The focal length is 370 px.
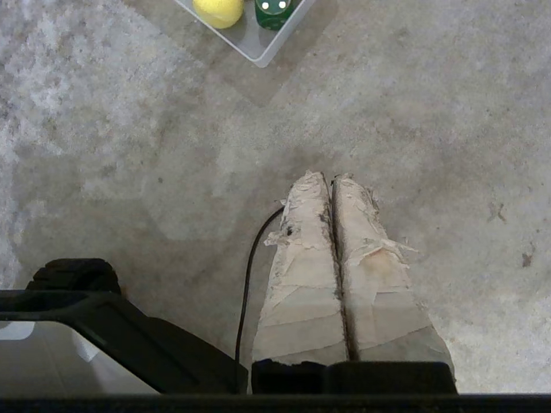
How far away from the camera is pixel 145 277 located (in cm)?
56.3

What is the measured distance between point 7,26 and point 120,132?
0.220 metres

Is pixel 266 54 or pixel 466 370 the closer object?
pixel 266 54

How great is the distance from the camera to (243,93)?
20.60 inches

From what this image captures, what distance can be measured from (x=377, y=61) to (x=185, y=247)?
38.2cm

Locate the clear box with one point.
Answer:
(262,54)

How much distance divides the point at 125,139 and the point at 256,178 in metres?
0.198

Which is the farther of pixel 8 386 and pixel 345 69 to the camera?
pixel 345 69

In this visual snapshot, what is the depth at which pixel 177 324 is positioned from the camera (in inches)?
22.24

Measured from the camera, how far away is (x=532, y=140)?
492mm

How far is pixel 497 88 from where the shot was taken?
490mm

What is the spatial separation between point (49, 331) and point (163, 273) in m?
0.245

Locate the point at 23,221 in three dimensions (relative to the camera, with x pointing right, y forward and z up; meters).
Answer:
(-0.378, 0.573, -0.022)

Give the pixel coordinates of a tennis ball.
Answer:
(218,10)

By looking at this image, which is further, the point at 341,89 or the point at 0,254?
the point at 0,254

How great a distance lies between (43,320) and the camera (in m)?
0.315

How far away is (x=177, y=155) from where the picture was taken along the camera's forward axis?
1.774 ft

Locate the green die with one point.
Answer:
(272,13)

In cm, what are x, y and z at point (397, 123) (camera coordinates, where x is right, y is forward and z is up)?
(17.1, 50.7, 11.7)

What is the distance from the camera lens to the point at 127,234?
1.836ft
